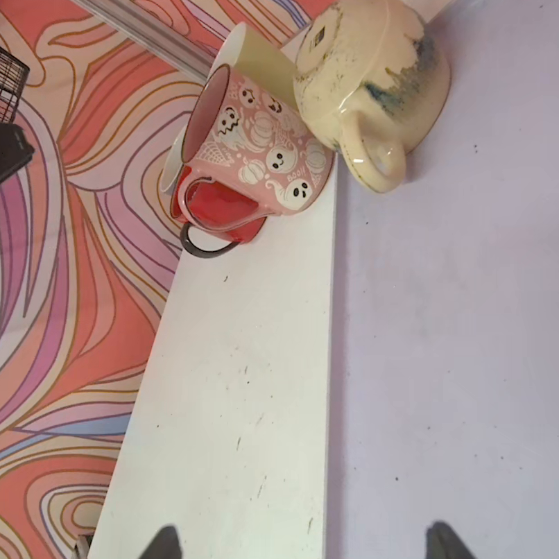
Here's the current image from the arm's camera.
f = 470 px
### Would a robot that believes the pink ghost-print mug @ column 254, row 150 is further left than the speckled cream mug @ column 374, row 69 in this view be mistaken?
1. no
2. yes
1

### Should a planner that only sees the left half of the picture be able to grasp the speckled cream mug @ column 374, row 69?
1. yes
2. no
2

